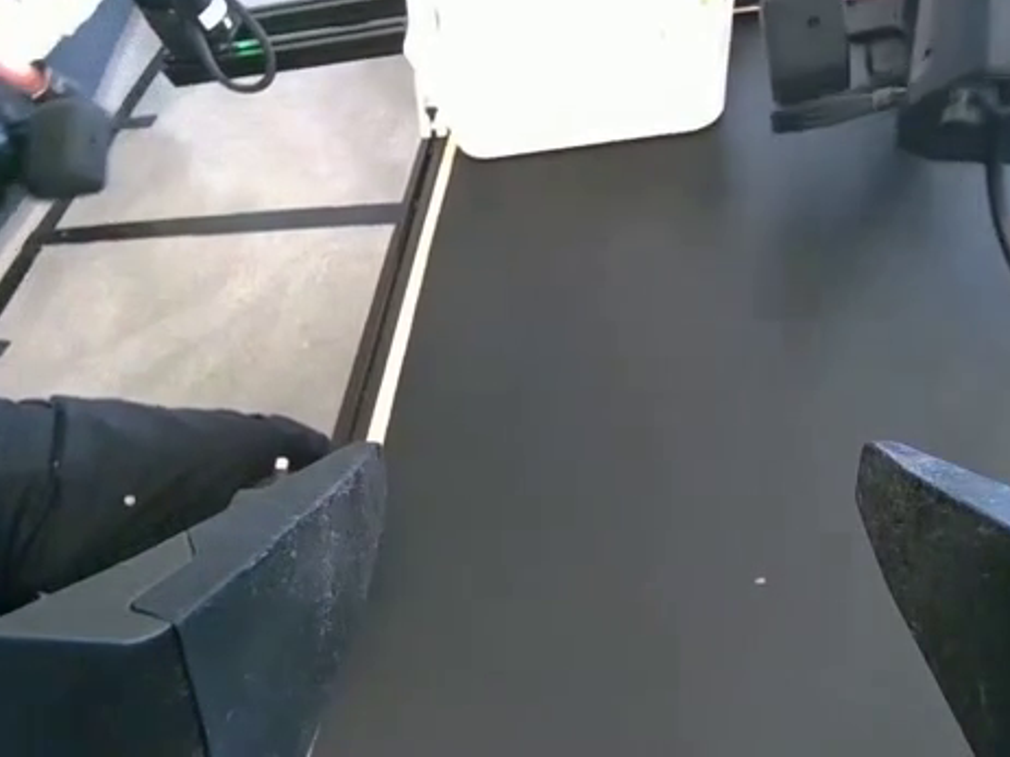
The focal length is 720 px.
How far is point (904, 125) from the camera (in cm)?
25.7
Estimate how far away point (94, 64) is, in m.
2.48
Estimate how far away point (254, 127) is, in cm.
218.1
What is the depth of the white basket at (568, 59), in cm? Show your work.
Physical span ≈ 20.7 cm
Opposite edges: (413, 65), (727, 65)
Apparent span = 727 - 413 = 314 px
Distance from the camera = focal length * physical span / apparent span = 720 * 20.7 / 314 = 47.5 cm
